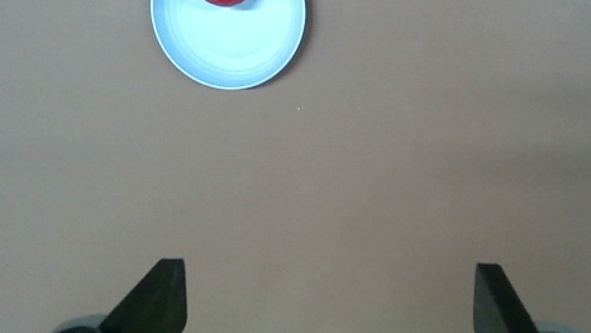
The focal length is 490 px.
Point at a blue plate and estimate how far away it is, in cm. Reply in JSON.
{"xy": [227, 48], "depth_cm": 64.1}
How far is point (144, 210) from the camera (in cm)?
69.1
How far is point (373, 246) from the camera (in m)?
0.680
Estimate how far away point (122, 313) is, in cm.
11.6
